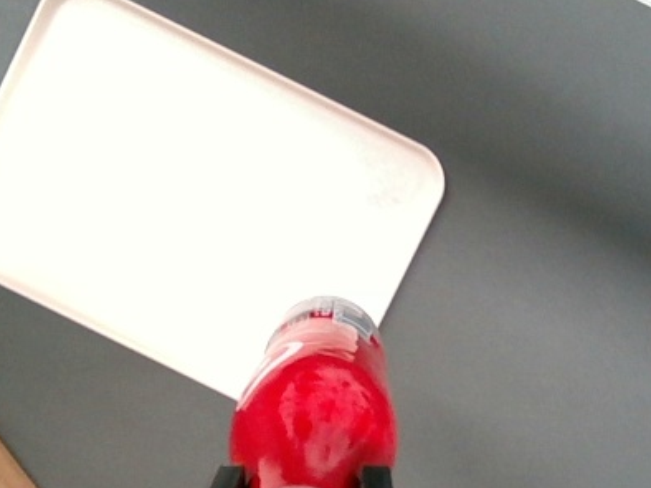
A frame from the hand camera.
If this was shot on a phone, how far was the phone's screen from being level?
1 deg.
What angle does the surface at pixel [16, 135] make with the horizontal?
0 deg.
